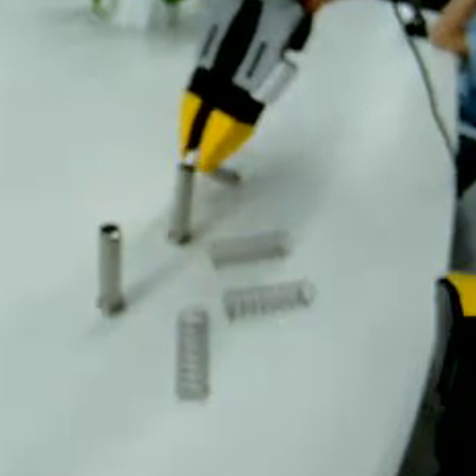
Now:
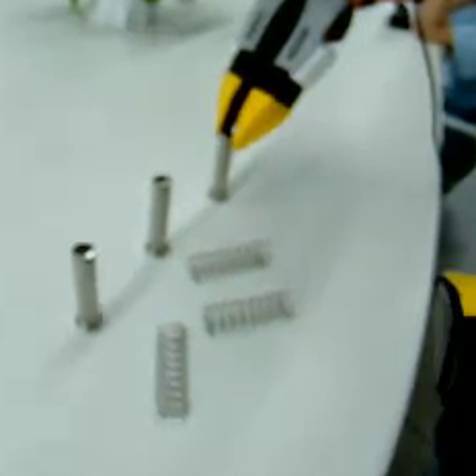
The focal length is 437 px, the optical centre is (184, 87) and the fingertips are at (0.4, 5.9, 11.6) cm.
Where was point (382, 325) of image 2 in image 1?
[397, 316]
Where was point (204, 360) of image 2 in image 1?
[223, 344]
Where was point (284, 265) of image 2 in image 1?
[302, 256]
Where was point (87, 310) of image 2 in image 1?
[109, 292]
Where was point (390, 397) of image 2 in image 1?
[403, 386]
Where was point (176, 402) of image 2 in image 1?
[194, 385]
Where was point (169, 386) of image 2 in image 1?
[188, 370]
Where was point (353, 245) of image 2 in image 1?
[368, 239]
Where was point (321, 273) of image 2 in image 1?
[337, 265]
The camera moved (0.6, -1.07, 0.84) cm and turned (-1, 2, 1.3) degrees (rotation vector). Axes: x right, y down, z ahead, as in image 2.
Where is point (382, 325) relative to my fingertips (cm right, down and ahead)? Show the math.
Same point in image 1: (397, 316)
Lens distortion: too large to triangulate
Estimated depth ~ 22.0 cm
Right of the camera ~ 12.2 cm
Down from the camera ~ 14.7 cm
Offset = (right, down, depth) - fingertips = (12.2, 14.7, 22.0) - (0.4, 5.9, 11.6) = (11.8, 8.8, 10.4) cm
Is that point where the fingertips would close? no
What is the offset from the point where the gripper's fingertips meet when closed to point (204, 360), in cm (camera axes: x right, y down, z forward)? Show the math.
Same point in image 1: (223, 344)
Lens distortion: too large to triangulate
Estimated depth ~ 19.9 cm
Right of the camera ~ 1.1 cm
Down from the camera ~ 14.5 cm
Offset = (right, down, depth) - fingertips = (1.1, 14.5, 19.9) - (0.4, 5.9, 11.6) = (0.7, 8.6, 8.3) cm
Is that point where the fingertips would close? no
